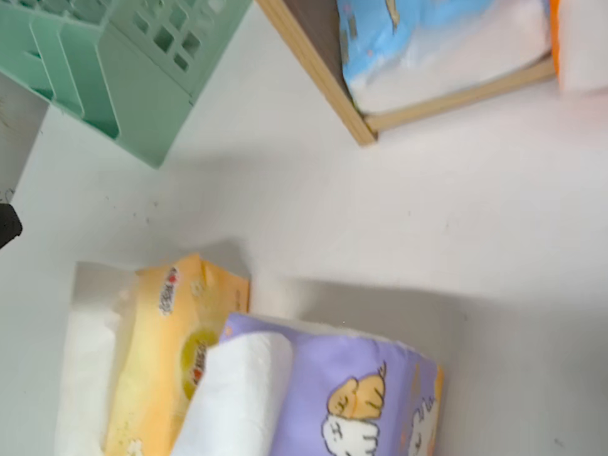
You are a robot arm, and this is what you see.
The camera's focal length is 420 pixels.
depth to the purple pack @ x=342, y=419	14.9 centimetres
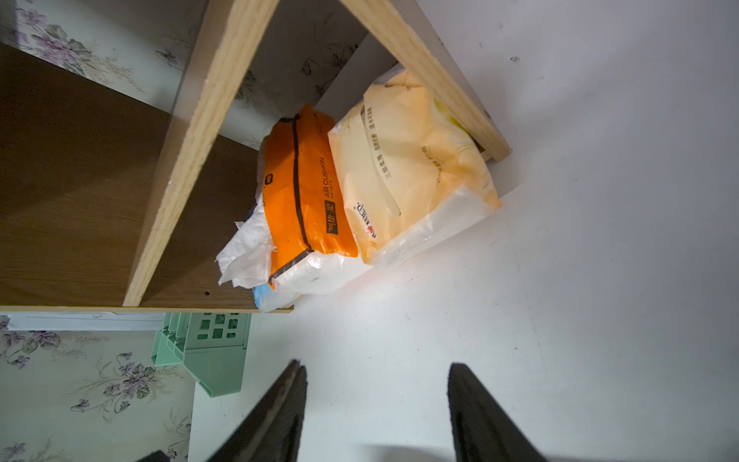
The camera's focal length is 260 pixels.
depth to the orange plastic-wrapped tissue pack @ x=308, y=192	19.6 centimetres
